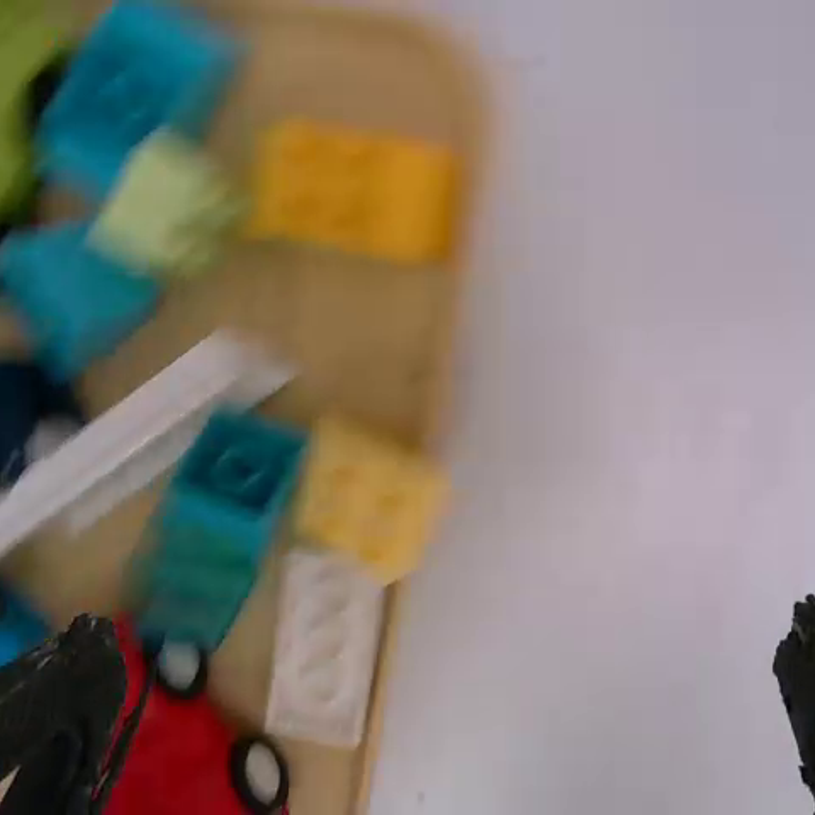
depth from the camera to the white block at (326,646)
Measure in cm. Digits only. 21.7
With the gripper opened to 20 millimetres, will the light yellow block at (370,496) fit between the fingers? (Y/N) N
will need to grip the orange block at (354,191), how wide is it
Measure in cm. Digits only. 3.5
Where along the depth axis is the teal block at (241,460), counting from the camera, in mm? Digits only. 204
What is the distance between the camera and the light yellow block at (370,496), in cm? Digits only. 19.3
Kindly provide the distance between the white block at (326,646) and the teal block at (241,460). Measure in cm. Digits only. 6.8
